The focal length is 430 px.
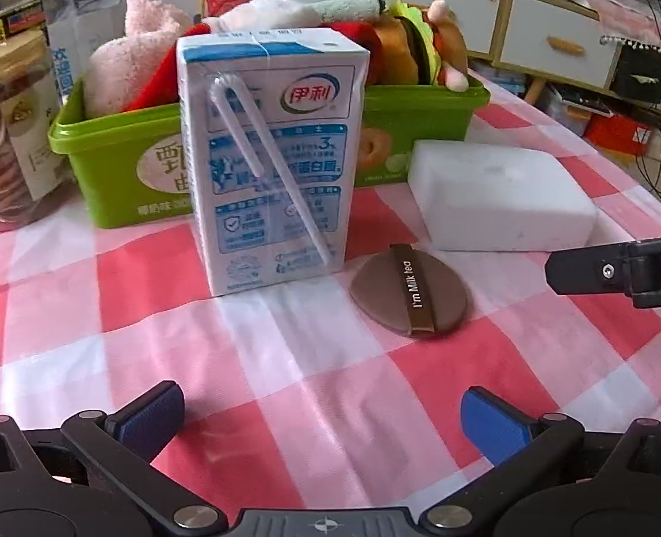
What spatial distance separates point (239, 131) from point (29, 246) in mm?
165

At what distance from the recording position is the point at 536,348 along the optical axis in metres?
0.177

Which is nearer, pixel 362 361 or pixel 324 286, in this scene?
pixel 362 361

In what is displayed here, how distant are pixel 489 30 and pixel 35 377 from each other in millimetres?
1139

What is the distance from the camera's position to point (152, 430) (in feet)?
0.364

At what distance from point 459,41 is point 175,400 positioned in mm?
244

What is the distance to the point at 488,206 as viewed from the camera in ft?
0.674

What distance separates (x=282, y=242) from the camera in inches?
7.09

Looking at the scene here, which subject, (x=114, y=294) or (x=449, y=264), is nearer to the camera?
(x=114, y=294)

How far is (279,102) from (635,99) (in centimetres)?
133.9

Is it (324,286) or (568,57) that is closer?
(324,286)

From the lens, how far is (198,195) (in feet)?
0.496

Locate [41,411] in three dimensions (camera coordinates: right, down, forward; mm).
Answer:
(-118, 57, 139)

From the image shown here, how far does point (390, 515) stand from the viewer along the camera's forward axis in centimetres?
6.0

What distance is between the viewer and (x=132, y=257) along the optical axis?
20.5 centimetres

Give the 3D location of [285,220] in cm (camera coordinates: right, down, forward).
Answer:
(-1.8, -1.9, 17.4)

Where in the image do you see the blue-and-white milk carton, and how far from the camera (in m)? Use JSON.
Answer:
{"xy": [268, 156], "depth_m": 0.152}

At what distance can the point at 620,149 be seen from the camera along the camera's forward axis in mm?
1134
